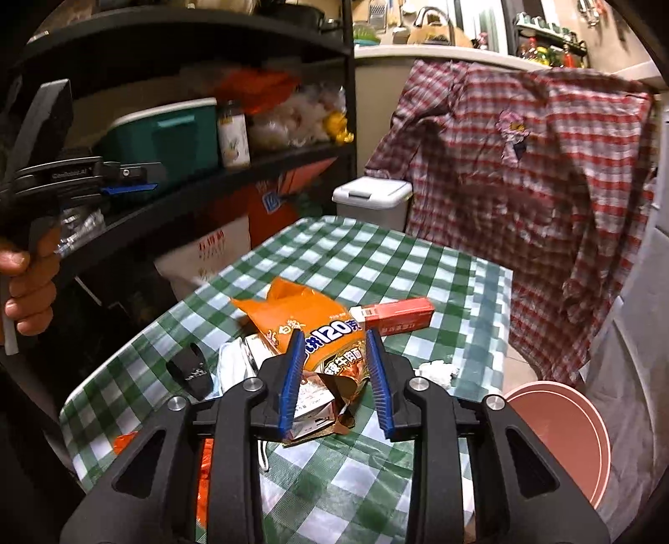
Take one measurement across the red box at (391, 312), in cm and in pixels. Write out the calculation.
Real span ≈ 4.0 cm
Endpoints: (390, 302), (395, 333)
Apparent span = sqrt((395 - 390)^2 + (333 - 302)^2) = 31 px
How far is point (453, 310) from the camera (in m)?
0.34
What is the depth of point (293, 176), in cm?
66.3
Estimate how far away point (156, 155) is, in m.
0.33
